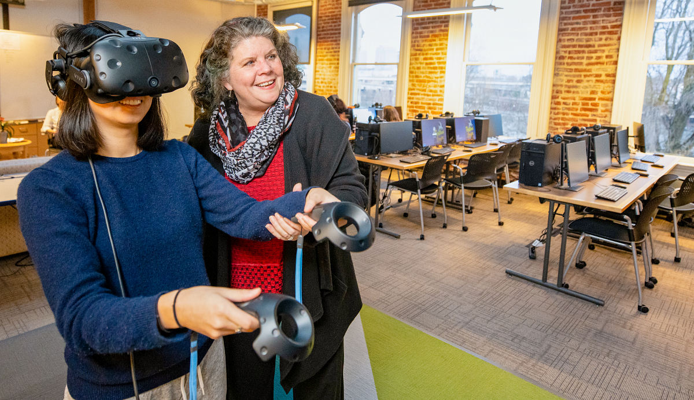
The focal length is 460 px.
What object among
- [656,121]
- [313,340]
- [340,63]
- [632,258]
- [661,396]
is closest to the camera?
[313,340]

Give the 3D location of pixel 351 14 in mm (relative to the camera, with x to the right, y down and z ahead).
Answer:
(85, -3653, 9078)

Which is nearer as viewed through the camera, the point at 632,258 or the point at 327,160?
the point at 327,160

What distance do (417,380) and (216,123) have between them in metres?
1.71

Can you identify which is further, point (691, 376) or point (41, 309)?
point (41, 309)

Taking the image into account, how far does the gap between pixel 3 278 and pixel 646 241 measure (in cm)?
513

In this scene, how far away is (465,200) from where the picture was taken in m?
6.34

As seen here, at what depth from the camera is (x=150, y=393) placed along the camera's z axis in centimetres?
89

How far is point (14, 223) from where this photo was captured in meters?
3.69

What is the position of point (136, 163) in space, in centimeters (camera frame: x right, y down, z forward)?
(-41, -7, 89)

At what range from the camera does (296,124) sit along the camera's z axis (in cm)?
130

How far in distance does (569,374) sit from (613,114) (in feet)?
15.9

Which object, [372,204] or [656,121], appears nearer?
[372,204]

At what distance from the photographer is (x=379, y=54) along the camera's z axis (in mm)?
8836

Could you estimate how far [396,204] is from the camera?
5.39 meters

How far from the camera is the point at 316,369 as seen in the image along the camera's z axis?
1.33 meters

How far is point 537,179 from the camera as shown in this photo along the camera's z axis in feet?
12.2

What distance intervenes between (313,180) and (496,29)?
6879 millimetres

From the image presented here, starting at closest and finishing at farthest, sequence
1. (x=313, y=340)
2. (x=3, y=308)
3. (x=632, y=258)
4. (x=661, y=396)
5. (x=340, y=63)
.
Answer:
(x=313, y=340) < (x=661, y=396) < (x=3, y=308) < (x=632, y=258) < (x=340, y=63)

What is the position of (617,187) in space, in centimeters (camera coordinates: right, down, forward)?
(217, -10, 369)

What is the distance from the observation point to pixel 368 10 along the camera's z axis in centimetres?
889

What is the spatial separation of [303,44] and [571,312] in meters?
8.55

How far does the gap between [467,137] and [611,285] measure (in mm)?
3180
